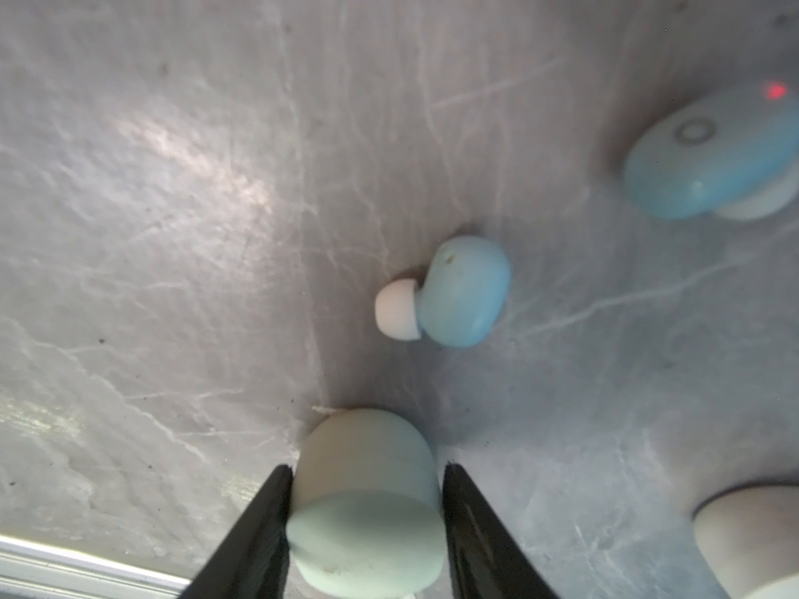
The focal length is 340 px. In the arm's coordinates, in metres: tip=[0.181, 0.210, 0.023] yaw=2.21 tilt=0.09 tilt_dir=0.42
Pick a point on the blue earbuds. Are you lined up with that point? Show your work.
Blue earbuds: at (450, 291)
Where the gripper would land: (364, 481)
Offset right in the image ≈ 0.016 m
Offset up in the image ≈ 0.059 m
Image right, in the arm's axes = (cos(yaw), sin(yaw)) = (cos(2.21), sin(2.21)) = (-0.597, 0.803)
Image up, in the arm's axes = (-sin(yaw), cos(yaw)) = (-0.803, -0.597)
Move = offset right * image right + offset up * image up = 0.016 * (-0.597, 0.803) + 0.059 * (-0.803, -0.597) = (-0.057, -0.022) m
Target = tip + move = (0.181, 0.210) + (-0.057, -0.022) = (0.124, 0.188) m
Length of the move = sqrt((-0.057)^2 + (-0.022)^2) = 0.061 m
Lined up (within 0.02 m)? 0.061 >= 0.02, so no
